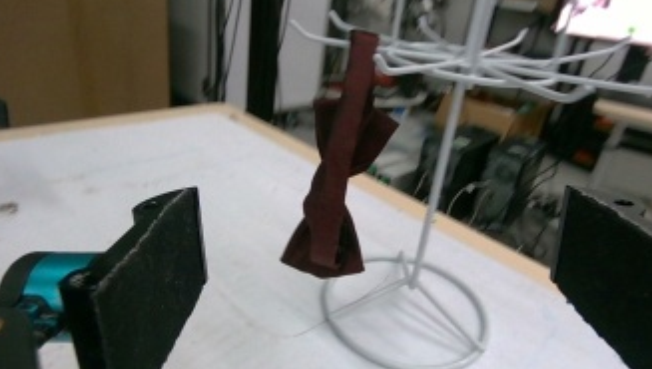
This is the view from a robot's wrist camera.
1. Does the point at column 166, row 278 or the point at column 433, row 80 sit farther from the camera?
the point at column 433, row 80
2. Is the point at column 66, row 208 nearer the camera than the point at column 515, row 34 is? Return a boolean.
true
3. So how far away from us is the point at column 555, row 346 in this picture?
33.7 cm
4. Out of the point at column 92, row 168 and the point at column 24, row 34, which one is the farther away?
the point at column 24, row 34
